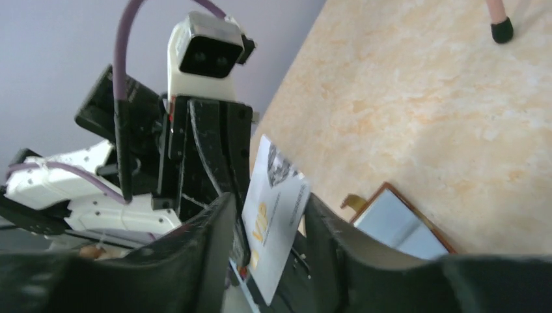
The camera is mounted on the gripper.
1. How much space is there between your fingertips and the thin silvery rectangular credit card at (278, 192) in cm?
~0.7 cm
